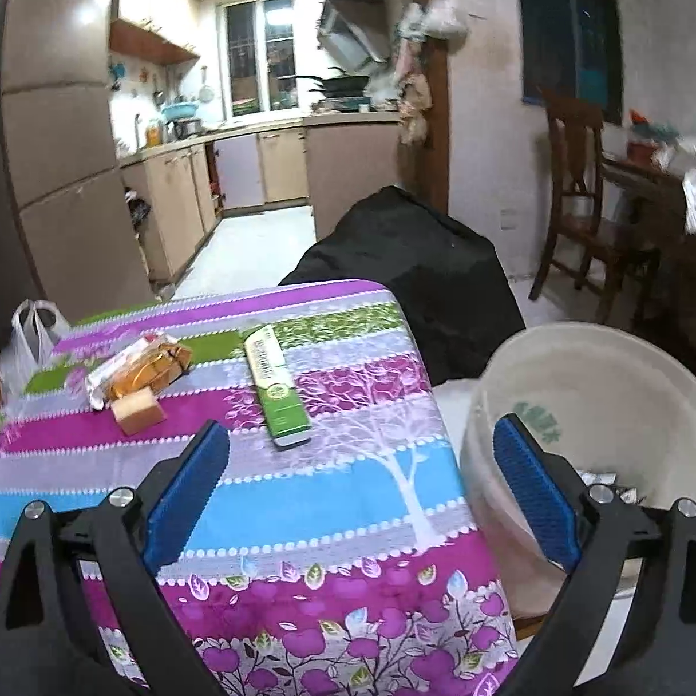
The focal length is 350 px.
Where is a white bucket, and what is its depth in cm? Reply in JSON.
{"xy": [601, 403], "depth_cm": 32.8}
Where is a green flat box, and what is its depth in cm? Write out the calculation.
Position in the image: (276, 388)
Edge pixels: (256, 394), (292, 381)
Span in the image = sqrt((292 - 256)^2 + (394 - 381)^2) = 38 px
Real span: about 3.6 cm
Depth = focal length * real span / span in the image = 350 * 3.6 / 38 = 33.2 cm
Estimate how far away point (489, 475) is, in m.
0.21
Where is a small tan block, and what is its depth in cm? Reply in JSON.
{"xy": [138, 415], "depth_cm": 28.8}
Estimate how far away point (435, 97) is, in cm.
117.8
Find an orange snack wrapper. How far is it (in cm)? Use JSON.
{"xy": [140, 366], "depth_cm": 33.2}
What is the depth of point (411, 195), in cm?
142.9
